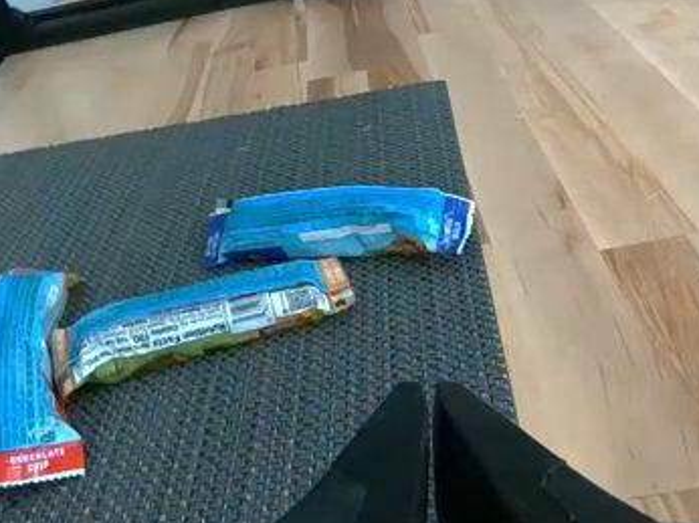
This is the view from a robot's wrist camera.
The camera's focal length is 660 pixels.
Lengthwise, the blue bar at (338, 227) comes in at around 5 inches.
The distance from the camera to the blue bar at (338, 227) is 12 inches.
